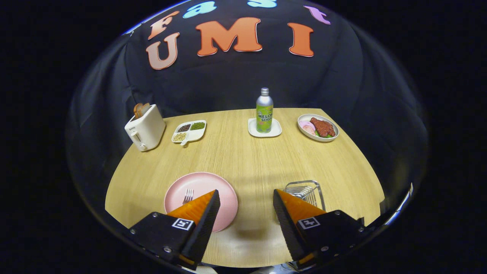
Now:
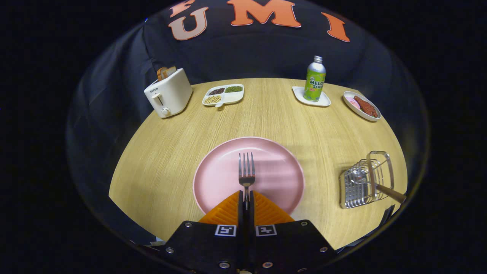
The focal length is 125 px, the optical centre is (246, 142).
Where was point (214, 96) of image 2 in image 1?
[181, 133]
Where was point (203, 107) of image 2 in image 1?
[172, 143]
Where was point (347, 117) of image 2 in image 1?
[297, 144]
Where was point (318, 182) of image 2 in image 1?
[255, 205]
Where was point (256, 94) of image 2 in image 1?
[216, 130]
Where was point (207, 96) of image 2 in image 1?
[176, 133]
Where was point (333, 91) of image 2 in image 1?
[290, 117]
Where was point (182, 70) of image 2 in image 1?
[154, 106]
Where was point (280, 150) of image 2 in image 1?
[223, 182]
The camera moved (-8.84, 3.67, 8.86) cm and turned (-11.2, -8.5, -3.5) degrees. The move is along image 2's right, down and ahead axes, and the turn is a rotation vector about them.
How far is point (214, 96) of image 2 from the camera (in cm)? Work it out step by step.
Same point in image 1: (181, 133)
Lens distortion: too large to triangulate
Estimated depth ≈ 44.3 cm
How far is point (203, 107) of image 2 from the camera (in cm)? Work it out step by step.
Same point in image 1: (172, 143)
Lens distortion: too large to triangulate
Estimated depth ≈ 43.0 cm
